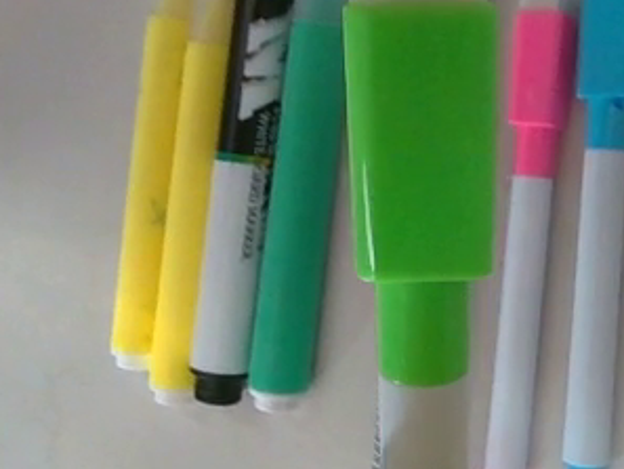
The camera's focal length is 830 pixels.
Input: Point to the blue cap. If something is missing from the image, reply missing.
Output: (x=612, y=38)
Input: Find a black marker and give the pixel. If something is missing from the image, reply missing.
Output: (x=246, y=129)
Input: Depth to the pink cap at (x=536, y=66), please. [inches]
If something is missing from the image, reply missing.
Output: approximately 6.7 inches
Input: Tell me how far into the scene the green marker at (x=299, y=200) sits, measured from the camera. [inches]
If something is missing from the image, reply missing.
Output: approximately 8.1 inches
